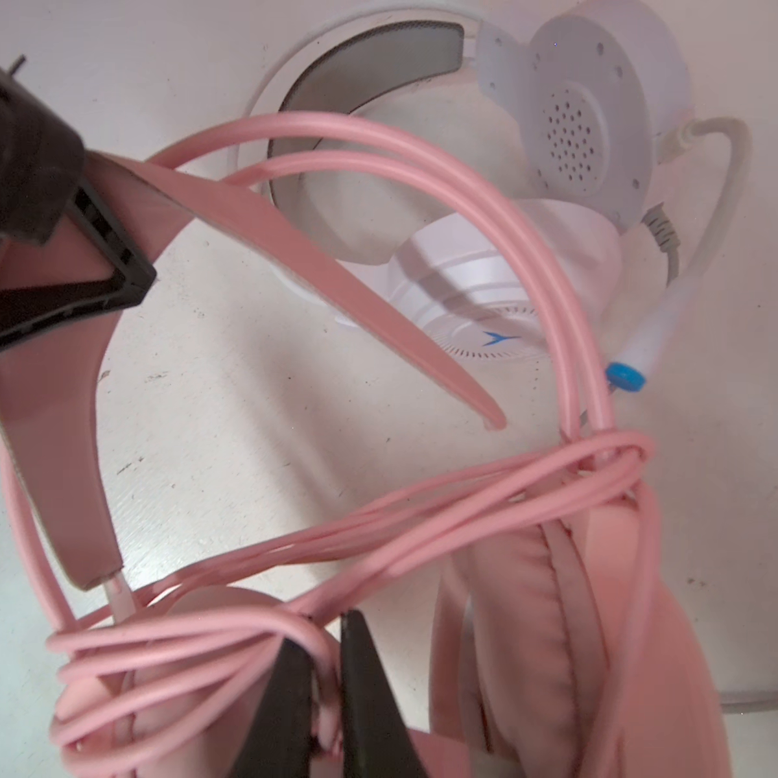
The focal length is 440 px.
<question>Starting above the pink headband at pixel (54, 432), does the gripper need to move left in the image to reach the white headphones at pixel (579, 122)?</question>
<answer>no</answer>
<question>Suppose both were swapped for identical balls at the same spots. Which ball would appear tinier, the pink headband at pixel (54, 432) or the white headphones at pixel (579, 122)?</question>
<answer>the white headphones</answer>
<question>If you covered the right half of this photo with your hand, would most of the white headphones at pixel (579, 122) still be visible?</question>
<answer>no</answer>
<question>Sharing only one half of the picture, right or left, which half would mostly leave out the pink headband at pixel (54, 432)?</question>
<answer>right</answer>
